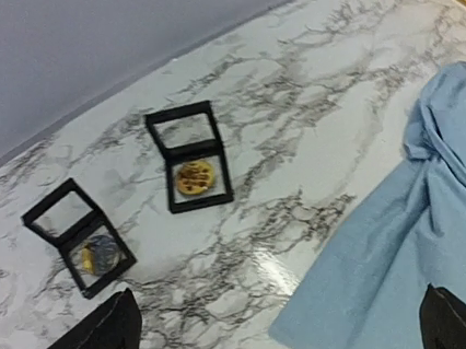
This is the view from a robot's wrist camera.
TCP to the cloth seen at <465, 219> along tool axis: 0.203 m
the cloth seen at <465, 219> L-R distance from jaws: 0.191 m right
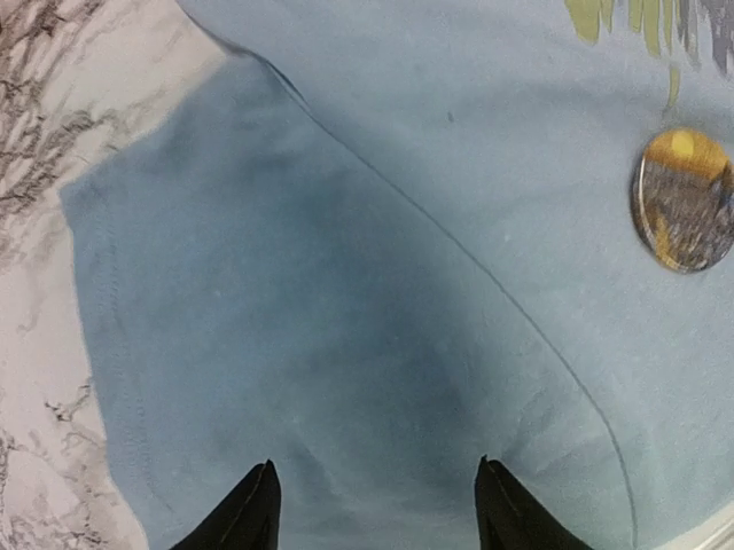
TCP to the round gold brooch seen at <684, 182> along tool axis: 0.030 m
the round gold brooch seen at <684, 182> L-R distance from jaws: 0.092 m right
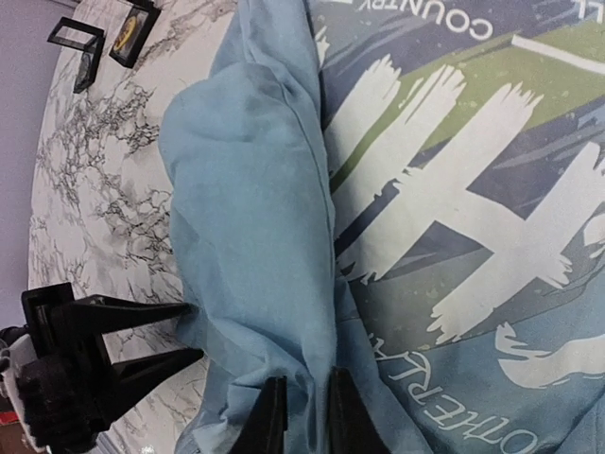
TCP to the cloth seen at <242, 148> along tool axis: 0.083 m
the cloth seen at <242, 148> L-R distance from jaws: 0.024 m left
